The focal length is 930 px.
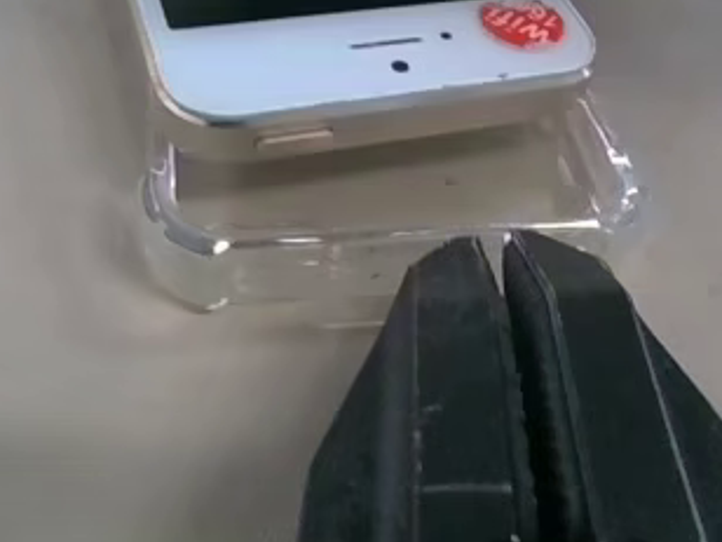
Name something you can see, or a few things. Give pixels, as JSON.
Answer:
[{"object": "clear plastic phone case", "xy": [385, 242]}]

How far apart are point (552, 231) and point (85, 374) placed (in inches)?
2.23

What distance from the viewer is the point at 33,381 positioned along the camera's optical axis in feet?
0.315

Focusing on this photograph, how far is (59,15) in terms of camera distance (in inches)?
5.12

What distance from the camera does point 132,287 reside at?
0.104 meters

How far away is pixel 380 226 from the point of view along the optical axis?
0.364 ft

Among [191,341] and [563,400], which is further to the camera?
[191,341]

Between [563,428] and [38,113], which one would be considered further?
[38,113]

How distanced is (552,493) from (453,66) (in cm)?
6.4

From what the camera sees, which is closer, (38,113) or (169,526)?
(169,526)

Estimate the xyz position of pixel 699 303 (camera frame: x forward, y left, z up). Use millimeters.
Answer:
(109, -41, -4)

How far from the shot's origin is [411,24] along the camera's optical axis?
0.117 metres

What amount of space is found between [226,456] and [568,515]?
0.041 metres

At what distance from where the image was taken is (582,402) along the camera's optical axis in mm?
67

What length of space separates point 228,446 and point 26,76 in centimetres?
6.0

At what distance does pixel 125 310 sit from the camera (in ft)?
0.334

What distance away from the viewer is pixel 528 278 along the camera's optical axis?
0.085m

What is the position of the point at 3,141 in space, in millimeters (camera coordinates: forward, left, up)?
(115, 44, 16)
